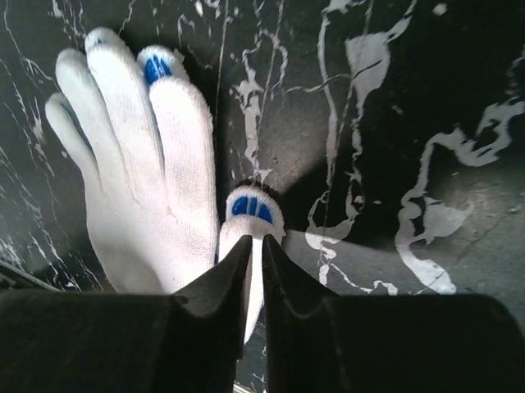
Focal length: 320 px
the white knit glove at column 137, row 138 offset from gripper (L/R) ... 0.059 metres left
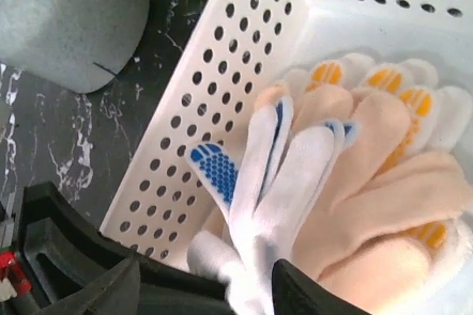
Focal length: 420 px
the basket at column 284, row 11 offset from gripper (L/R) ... 0.052 metres right
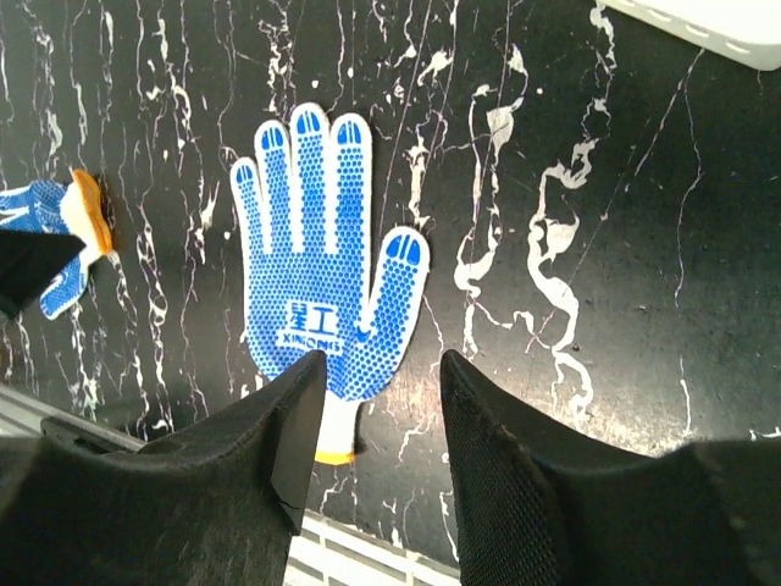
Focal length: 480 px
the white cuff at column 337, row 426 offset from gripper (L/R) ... 0.032 metres left
